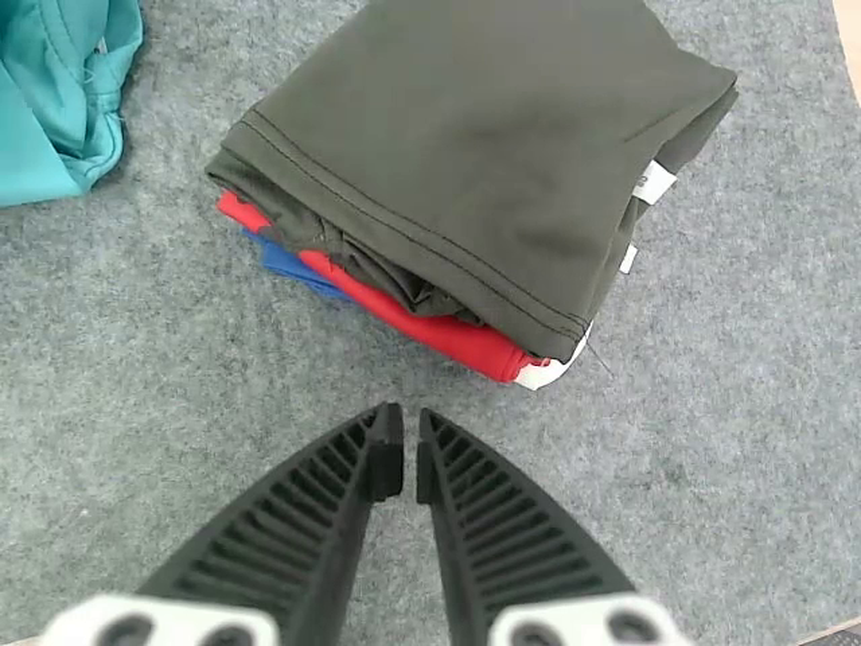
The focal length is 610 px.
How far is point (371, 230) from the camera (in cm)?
23.3
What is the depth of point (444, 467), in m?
0.114
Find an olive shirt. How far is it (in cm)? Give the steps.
Location: (484, 150)
Edge pixels: (323, 44), (632, 234)
Size in the image = √((632 − 323)² + (234 − 44)²) = 363 px
True size ≈ 14.2 cm
Distance from the camera = focal length × true size ÷ size in the image = 610 × 14.2 ÷ 363 = 23.9 cm
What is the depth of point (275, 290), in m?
0.275
